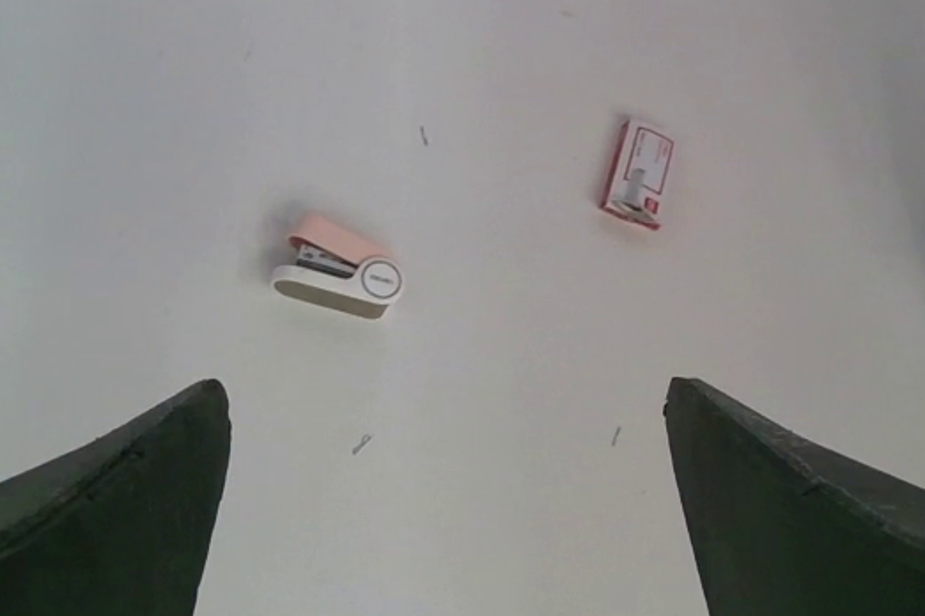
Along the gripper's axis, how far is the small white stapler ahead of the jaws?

approx. 7.2 inches

